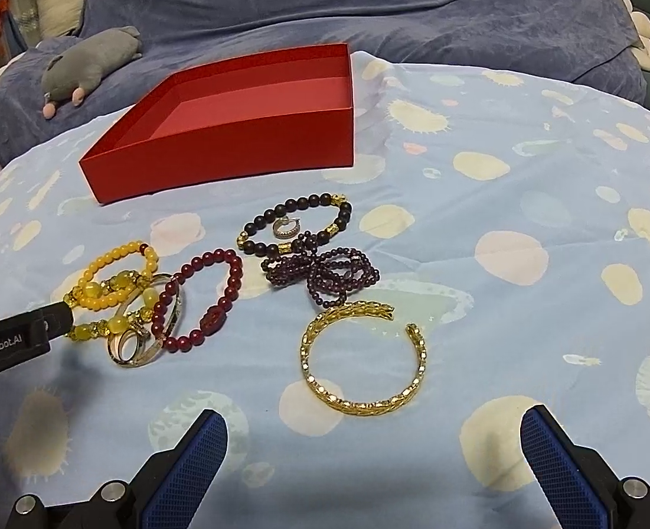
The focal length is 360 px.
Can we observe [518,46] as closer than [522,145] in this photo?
No

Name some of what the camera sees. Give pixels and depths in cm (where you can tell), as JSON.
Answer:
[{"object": "red box", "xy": [231, 127], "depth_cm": 25.0}, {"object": "gold cuff", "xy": [364, 358], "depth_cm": 16.3}, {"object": "dark red bead bracelet", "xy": [205, 302]}, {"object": "black bead bracelet", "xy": [296, 228]}, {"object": "silvery bangle", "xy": [137, 349]}]

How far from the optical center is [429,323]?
172 millimetres

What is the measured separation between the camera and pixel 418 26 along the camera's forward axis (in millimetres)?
899

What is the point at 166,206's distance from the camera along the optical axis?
27.1 centimetres

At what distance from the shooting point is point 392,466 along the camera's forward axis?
0.13 m

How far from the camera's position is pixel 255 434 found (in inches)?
5.65

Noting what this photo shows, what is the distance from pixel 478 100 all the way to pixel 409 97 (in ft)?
0.29

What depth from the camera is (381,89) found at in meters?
0.37

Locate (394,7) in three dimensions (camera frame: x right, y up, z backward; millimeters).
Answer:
(196, 887, -1010)

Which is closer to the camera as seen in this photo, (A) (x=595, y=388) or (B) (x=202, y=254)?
(A) (x=595, y=388)

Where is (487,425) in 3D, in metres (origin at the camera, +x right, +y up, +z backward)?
(0.067, -0.067, -0.131)

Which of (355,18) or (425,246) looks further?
(355,18)

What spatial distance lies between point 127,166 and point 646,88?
4.426 ft

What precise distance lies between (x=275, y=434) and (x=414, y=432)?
0.06 meters

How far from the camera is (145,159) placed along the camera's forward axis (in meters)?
0.27

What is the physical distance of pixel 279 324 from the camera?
182 mm

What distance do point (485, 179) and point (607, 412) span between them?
7.31 inches
